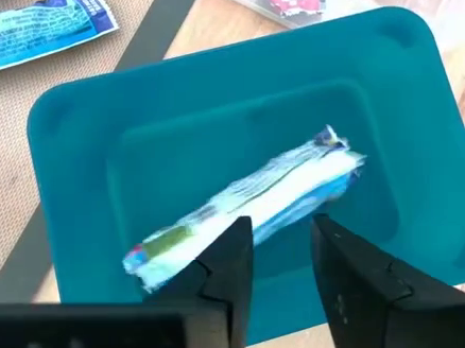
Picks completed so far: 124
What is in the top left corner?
A blue plastic packet
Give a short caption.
Gripper above a wrapped item in a teal tray
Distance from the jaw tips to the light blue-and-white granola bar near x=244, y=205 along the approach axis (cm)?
6.4 centimeters.
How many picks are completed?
So far, 124 picks have been completed.
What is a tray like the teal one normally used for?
It is normally used for holding or carrying small items.
